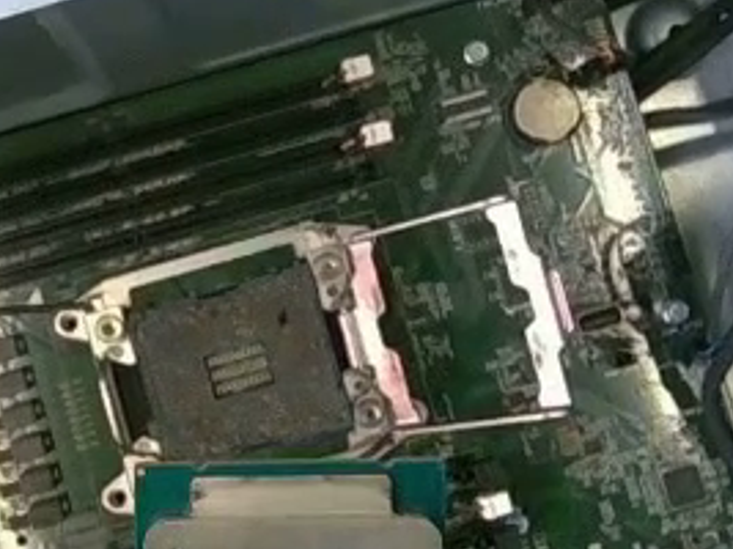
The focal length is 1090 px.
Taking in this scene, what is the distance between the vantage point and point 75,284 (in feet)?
1.090

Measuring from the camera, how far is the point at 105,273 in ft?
1.093

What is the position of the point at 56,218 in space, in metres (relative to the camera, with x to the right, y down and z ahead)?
(-0.097, -0.017, 0.331)

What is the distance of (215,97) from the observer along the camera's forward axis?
0.336 meters

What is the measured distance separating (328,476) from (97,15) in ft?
0.422

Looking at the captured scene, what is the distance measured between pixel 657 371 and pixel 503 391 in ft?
0.157

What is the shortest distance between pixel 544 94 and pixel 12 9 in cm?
19.5

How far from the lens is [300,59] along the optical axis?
337 millimetres

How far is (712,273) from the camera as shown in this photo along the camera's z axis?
0.369 metres

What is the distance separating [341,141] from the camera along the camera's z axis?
1.106 feet

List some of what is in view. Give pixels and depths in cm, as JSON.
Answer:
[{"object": "cpu cover", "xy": [468, 317], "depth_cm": 34.6}]

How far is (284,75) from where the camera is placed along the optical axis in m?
0.337

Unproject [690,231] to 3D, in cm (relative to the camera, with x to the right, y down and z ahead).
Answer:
(10.3, -1.5, 36.8)

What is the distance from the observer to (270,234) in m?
0.338

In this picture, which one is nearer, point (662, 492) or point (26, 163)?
point (26, 163)

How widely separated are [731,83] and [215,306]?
0.186 meters

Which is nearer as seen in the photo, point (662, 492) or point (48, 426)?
point (48, 426)
